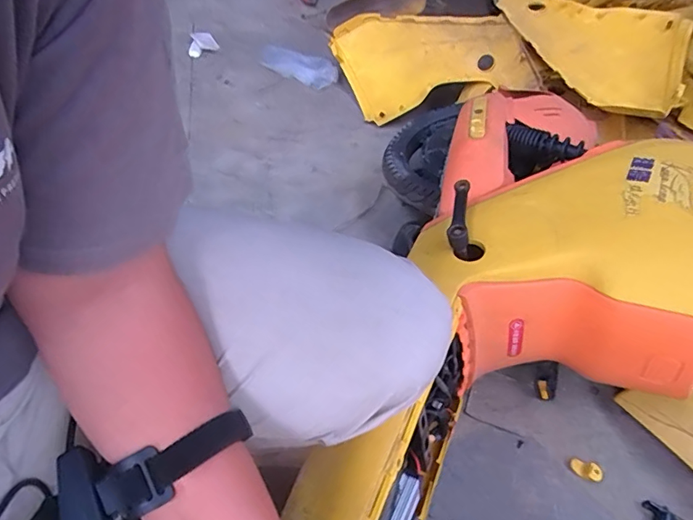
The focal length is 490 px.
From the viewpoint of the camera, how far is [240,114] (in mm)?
1364

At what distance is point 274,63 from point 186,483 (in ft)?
4.766

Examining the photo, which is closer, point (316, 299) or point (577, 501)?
point (316, 299)

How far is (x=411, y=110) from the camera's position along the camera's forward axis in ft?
4.398

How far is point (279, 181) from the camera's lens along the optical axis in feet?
3.940

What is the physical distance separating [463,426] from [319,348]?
1.840 feet

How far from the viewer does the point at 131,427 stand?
11.95 inches

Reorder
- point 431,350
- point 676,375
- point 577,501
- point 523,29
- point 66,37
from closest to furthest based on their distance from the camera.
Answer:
point 66,37 → point 431,350 → point 676,375 → point 577,501 → point 523,29

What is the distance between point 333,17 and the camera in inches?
67.16

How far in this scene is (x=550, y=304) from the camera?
2.151ft

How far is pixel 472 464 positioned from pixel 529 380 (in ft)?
0.610

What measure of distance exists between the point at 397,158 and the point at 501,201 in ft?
1.182

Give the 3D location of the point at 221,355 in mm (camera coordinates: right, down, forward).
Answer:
(-91, 69, 355)

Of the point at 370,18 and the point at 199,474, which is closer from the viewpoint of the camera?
the point at 199,474

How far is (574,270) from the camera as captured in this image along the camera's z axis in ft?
2.078

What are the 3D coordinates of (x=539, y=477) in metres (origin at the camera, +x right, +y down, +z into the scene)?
(0.306, 0.345, 0.762)

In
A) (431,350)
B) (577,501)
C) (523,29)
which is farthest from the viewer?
(523,29)

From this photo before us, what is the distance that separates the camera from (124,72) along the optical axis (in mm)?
237

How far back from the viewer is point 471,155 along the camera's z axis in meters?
0.839

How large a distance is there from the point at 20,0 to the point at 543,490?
841mm

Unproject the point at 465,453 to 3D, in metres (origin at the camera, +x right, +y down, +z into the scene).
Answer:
(0.194, 0.316, 0.787)

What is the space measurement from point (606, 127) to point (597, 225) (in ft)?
1.831
